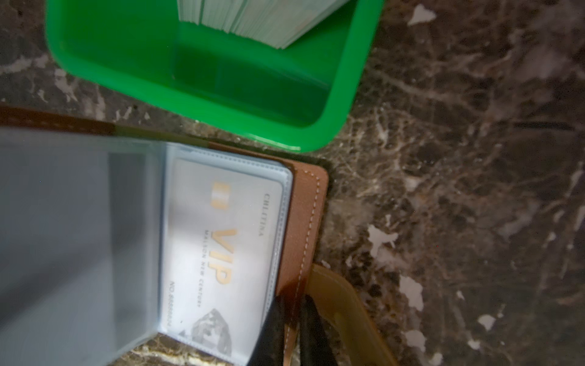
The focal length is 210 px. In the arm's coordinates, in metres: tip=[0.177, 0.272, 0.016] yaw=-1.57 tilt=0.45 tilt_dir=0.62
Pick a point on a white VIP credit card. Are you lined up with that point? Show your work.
White VIP credit card: at (221, 241)
Going straight down, the gripper lands at: (291, 300)
Offset right in the picture: about -0.029 m
Offset up in the picture: about 0.029 m
Picture right, in the arm's axes = (cos(yaw), sin(yaw)) = (cos(-1.57), sin(-1.57)) = (0.001, -1.000)
Picture up, in the arm's axes = (-sin(yaw), cos(yaw)) = (1.000, 0.001)
Move = offset right * picture right + offset up * picture up = -0.029 * (0.001, -1.000) + 0.029 * (1.000, 0.001) = (0.029, 0.029) m
Target = tip + move = (0.177, 0.272) + (0.029, 0.029) = (0.206, 0.301) m
Distance to move = sqrt(0.029^2 + 0.029^2) = 0.041 m
Lined up (within 0.02 m)? 0.041 >= 0.02, so no
